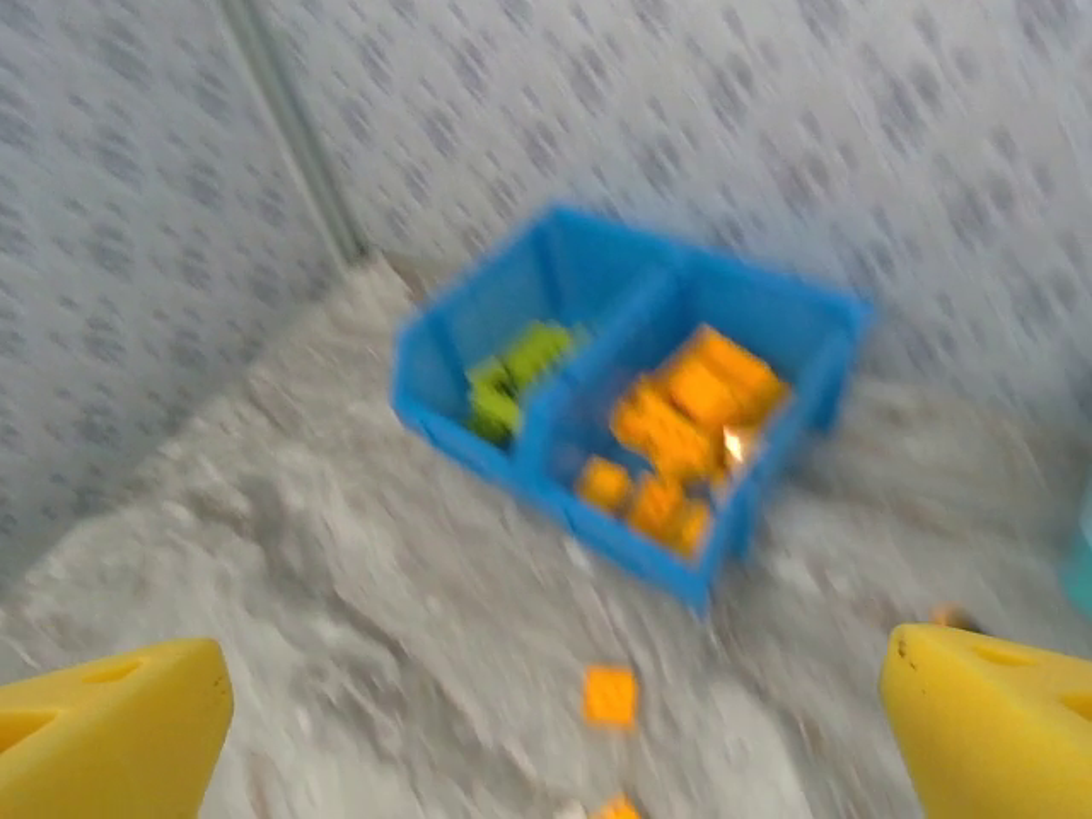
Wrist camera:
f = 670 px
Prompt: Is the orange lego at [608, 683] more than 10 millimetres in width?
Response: yes

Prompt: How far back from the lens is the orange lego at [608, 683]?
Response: 428 millimetres

